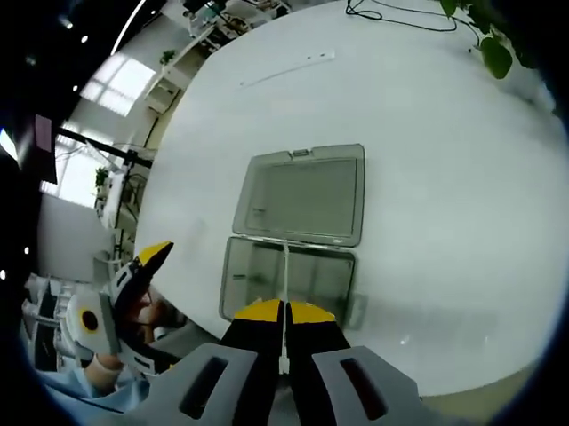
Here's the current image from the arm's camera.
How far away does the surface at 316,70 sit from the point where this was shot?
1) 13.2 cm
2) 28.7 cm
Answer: 2)
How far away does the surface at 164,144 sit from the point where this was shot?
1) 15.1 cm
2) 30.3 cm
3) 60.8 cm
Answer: 3)
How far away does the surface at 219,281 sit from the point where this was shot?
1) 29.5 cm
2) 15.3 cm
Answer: 1)
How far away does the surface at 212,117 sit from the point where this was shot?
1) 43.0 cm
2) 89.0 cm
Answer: 1)
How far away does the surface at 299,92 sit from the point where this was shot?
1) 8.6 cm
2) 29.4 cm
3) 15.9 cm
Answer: 2)
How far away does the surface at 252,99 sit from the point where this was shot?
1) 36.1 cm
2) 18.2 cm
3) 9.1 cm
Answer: 1)
